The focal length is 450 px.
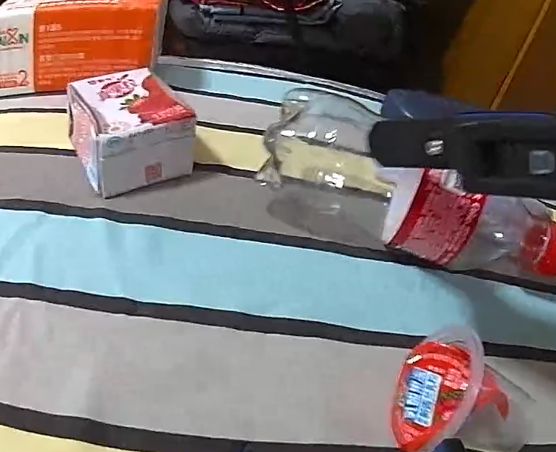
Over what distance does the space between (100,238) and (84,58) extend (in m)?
0.16

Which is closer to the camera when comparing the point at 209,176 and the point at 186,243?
the point at 186,243

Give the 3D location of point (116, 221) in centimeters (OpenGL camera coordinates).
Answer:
(-7.2, 0.5, -19.4)

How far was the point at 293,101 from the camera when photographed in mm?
206

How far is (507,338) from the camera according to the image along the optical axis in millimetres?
184

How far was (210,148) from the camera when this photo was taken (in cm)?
25.5

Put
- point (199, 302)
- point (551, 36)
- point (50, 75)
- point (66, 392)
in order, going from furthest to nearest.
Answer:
1. point (551, 36)
2. point (50, 75)
3. point (199, 302)
4. point (66, 392)

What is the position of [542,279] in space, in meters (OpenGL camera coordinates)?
(0.152, -0.025, -0.228)

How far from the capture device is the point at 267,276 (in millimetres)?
185

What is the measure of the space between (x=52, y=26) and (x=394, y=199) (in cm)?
24.6

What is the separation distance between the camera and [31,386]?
126 millimetres

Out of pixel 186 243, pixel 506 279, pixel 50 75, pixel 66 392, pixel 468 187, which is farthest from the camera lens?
pixel 50 75

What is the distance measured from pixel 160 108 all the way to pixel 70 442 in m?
0.16

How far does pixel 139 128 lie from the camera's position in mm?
196

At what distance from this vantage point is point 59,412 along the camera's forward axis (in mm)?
121

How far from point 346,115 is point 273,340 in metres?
0.10

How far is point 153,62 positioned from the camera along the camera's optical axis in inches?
11.90

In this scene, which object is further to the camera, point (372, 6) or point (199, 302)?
point (372, 6)

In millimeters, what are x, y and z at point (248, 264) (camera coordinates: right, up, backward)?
(-12, -16, -187)

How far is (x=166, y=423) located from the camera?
0.13 m

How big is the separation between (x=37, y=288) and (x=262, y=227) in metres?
0.10

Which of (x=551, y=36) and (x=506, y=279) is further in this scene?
(x=551, y=36)
